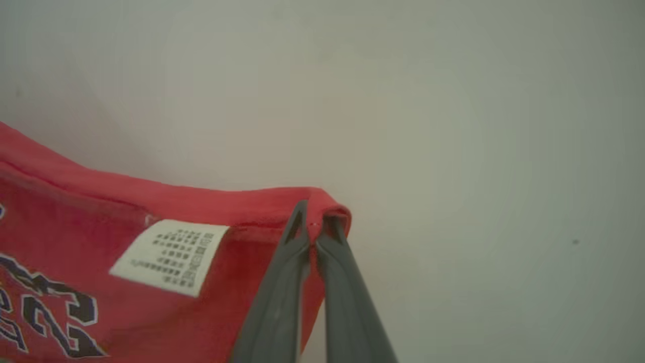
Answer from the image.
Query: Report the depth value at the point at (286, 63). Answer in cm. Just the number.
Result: 23.7
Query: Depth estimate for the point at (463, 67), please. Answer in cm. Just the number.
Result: 21.3
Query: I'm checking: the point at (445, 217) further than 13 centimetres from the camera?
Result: Yep
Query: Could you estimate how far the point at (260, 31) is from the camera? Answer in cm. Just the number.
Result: 23.0
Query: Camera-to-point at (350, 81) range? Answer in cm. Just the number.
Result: 23.2
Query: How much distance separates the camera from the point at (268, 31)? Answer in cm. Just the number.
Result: 23.0
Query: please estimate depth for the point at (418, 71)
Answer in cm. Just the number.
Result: 22.0
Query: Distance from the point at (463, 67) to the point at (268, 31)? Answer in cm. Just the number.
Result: 18.2
